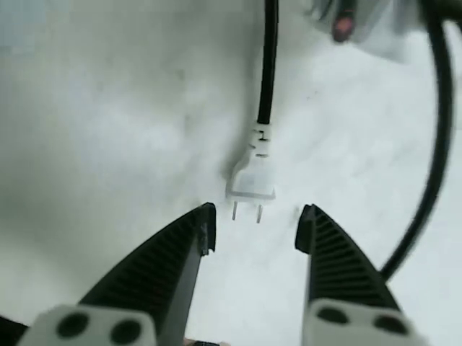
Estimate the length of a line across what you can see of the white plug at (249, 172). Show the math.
Physical span ≈ 1.9 cm
Edges: (232, 174), (272, 171)
Apparent span = sqrt((272 - 232)^2 + (174 - 171)^2) = 40 px
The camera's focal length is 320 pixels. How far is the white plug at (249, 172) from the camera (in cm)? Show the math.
Distance = focal length * physical span / apparent span = 320 * 1.9 / 40 = 15.2 cm
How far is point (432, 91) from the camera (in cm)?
13.8
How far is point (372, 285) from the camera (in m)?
0.086
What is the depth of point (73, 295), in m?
0.209
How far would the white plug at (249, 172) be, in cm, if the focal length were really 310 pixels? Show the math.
Distance = focal length * physical span / apparent span = 310 * 1.9 / 40 = 14.7 cm
